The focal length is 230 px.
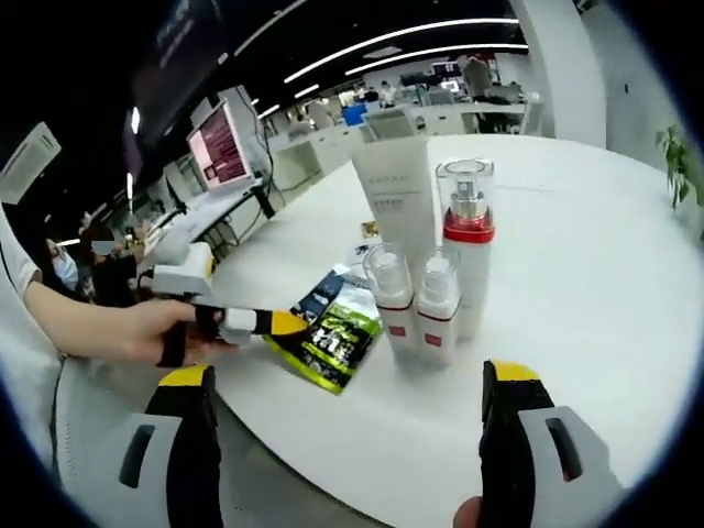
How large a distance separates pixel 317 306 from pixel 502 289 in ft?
0.786

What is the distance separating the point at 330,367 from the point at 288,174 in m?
3.729

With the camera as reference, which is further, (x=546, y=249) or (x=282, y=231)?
(x=282, y=231)

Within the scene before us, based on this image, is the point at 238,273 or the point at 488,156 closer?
the point at 238,273

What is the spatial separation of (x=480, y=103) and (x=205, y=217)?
10.038 feet

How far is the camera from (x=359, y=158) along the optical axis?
16.0cm

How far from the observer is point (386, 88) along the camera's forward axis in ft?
13.681

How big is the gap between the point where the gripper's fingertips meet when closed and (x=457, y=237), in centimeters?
9.9

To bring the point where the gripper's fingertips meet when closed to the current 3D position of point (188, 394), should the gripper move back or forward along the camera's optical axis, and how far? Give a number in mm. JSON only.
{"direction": "back", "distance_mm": 63}

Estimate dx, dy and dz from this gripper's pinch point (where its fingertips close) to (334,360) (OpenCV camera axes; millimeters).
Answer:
(-26, 48, 111)

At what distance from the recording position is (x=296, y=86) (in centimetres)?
418.1

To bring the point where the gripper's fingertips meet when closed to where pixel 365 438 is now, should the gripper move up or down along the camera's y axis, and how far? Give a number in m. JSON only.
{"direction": "down", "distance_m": 0.099}

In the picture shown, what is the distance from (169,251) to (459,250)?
0.889 feet

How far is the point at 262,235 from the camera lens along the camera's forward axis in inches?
23.42

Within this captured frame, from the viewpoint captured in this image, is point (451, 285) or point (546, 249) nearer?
point (451, 285)

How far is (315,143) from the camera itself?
277.2 centimetres

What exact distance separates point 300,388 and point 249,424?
7.9 cm

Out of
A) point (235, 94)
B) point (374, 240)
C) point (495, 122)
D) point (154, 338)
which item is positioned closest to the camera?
point (154, 338)

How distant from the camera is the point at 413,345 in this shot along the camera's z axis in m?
0.196

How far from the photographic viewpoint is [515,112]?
1.399 m

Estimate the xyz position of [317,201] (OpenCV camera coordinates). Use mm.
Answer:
(-89, -182, 651)

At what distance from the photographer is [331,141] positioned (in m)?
2.598

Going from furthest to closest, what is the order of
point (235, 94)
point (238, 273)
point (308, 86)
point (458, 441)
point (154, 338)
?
1. point (308, 86)
2. point (235, 94)
3. point (238, 273)
4. point (154, 338)
5. point (458, 441)

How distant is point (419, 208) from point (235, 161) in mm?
557

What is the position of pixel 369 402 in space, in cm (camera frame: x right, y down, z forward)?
(2.0, 13.0, 19.3)

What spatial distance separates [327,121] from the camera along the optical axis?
3561mm

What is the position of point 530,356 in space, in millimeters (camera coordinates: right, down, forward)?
(177, 89, 161)
